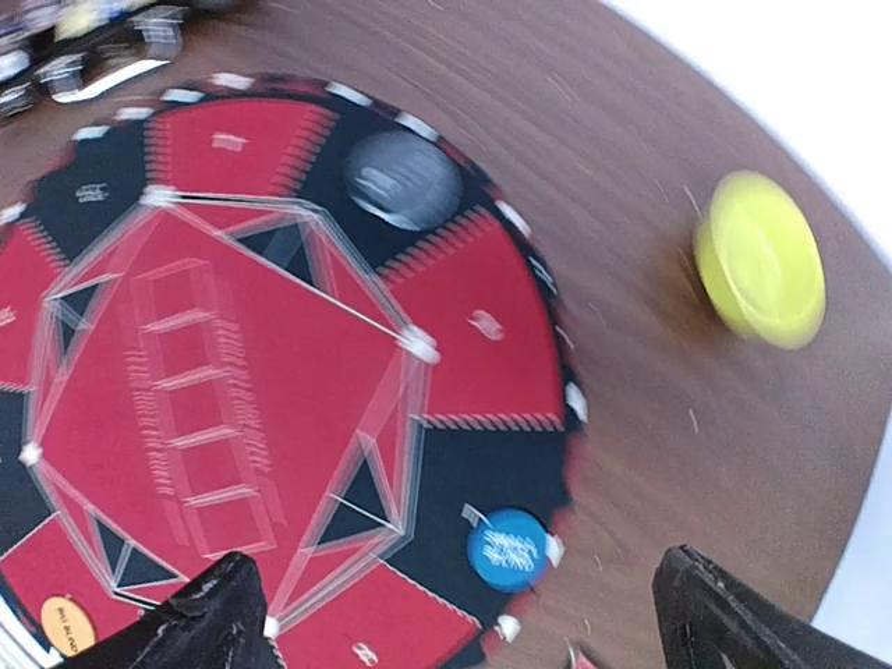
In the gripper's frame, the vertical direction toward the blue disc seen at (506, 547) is down.
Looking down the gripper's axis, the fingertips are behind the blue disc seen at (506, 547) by 13.0 cm.
